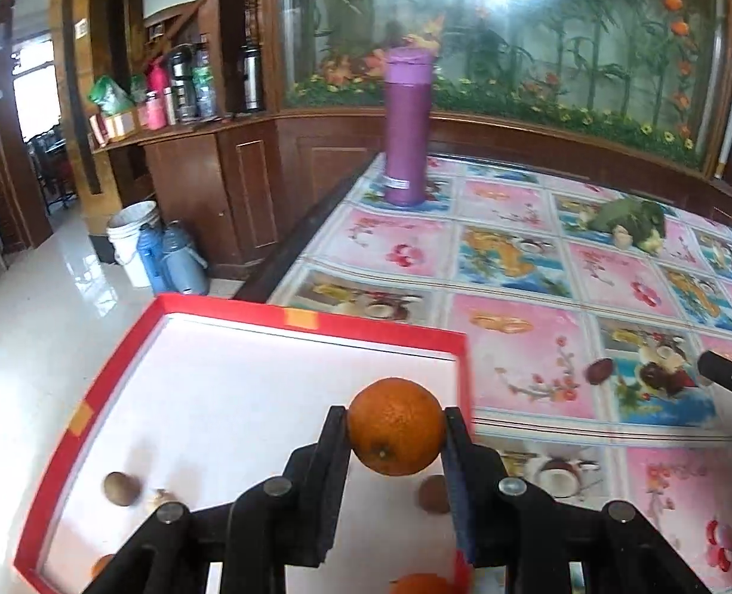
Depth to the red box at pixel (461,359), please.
25.5 centimetres.

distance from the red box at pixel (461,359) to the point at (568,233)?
31.6 centimetres.

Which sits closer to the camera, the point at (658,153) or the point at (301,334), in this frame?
The point at (301,334).

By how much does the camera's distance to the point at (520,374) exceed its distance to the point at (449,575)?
11.7 centimetres.

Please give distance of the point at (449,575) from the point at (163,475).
18.2 centimetres.

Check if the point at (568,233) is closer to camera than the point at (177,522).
No.

